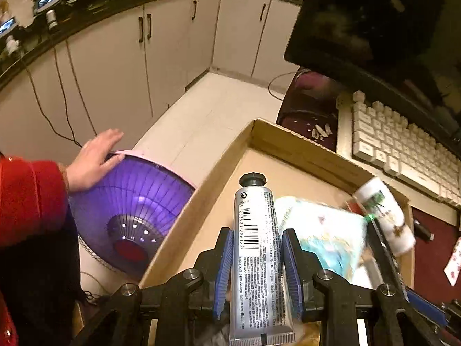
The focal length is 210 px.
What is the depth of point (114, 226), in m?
0.395
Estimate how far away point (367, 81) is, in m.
0.256
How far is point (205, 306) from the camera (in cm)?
6.6
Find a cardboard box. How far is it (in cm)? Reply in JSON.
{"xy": [298, 167], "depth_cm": 22.3}
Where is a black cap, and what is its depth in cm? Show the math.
Location: (252, 178)
Opposite edges: (239, 180), (265, 179)
Apparent size = √((265 − 239)² + (180 − 179)²) = 26 px
Real size ≈ 1.7 cm
Distance from the camera = focal length × real size / apparent size = 210 × 1.7 / 26 = 13.7 cm
